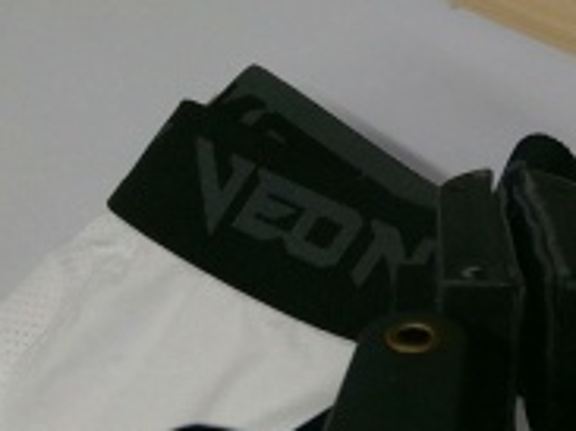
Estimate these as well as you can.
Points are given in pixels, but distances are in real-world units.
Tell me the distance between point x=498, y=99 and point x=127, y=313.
Around 134 millimetres.
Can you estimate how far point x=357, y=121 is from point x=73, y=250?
I get 100 millimetres.
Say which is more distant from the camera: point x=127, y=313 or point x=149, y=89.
Point x=149, y=89, I'd say.
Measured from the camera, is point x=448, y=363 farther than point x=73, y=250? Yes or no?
No
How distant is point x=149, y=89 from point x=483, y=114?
Around 130 millimetres, point to point.
